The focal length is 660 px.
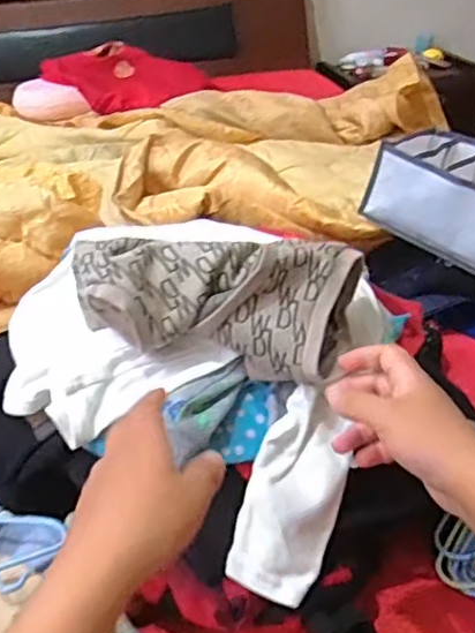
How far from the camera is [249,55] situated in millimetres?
2358

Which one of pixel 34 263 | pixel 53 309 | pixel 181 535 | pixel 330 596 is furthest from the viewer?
pixel 34 263

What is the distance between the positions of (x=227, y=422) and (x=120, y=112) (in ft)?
4.460

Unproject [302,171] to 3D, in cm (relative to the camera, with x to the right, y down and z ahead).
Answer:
(14.7, -32.8, 147.6)

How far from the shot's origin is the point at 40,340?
64.9 cm

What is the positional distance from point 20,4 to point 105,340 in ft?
6.785

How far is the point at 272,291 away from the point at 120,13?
208.9 centimetres

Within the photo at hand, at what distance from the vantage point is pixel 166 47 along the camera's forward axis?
7.769ft

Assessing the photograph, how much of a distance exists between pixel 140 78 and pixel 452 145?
1.115 meters

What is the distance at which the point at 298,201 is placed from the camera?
1038 mm

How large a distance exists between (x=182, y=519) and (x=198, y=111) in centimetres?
138.3

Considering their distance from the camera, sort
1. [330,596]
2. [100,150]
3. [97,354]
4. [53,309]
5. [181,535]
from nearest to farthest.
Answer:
[181,535]
[330,596]
[97,354]
[53,309]
[100,150]

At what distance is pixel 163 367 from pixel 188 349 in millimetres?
28

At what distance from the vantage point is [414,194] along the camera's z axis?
0.891 metres

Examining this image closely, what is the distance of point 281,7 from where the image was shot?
225.1cm

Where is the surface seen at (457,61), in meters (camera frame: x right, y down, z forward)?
(0.779, -0.905, 2.326)

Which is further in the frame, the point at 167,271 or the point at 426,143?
the point at 426,143

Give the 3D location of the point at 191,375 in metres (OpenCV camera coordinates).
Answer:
(-0.040, 0.051, 0.577)

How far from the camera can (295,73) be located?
7.855 feet

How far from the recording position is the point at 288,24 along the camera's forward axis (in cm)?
229.5

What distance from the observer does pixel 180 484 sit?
1.189 ft

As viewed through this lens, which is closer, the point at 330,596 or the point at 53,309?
the point at 330,596

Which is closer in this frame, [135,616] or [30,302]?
[135,616]
